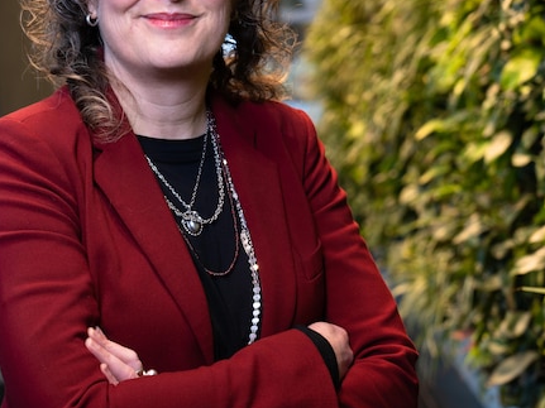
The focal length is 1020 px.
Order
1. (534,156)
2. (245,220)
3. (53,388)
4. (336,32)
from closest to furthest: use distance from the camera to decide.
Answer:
(53,388), (245,220), (534,156), (336,32)

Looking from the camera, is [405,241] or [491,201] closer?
[491,201]

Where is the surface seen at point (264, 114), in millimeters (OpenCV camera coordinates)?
(-12, -140, 1581)

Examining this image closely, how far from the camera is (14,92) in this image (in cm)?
472

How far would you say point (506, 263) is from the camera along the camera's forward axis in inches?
112

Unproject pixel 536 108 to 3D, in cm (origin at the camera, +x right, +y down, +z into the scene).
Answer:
(63, -23, 246)

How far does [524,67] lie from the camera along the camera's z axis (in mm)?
2350

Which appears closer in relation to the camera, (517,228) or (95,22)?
(95,22)

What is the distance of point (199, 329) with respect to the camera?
1.34 metres

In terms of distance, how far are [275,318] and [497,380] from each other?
1388 millimetres

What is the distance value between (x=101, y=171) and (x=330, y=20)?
490cm

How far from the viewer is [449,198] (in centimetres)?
338

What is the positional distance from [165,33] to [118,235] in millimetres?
277

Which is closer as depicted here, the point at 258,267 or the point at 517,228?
the point at 258,267

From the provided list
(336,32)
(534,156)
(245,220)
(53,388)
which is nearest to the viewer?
(53,388)

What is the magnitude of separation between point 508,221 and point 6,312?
68.1 inches

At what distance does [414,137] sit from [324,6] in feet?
10.6

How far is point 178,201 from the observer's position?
1438 millimetres

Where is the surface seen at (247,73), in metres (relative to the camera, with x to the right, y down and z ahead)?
(-0.04, -0.21, 1.64)

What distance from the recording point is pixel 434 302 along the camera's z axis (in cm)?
327

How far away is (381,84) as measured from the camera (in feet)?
13.1

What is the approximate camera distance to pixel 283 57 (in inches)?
68.0

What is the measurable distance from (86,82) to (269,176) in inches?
11.8
